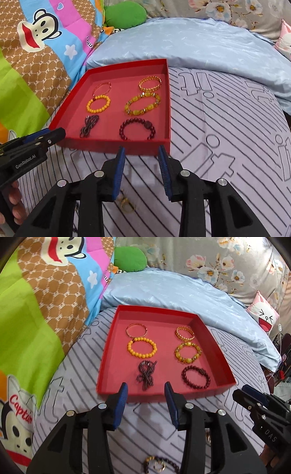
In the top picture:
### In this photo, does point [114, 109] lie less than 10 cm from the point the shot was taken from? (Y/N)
N

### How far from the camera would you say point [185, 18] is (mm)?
about 729 mm

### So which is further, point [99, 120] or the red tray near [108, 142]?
point [99, 120]

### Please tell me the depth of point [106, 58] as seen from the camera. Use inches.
about 16.3 in

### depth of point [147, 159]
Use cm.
about 19.2 cm

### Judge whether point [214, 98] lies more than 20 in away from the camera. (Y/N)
N

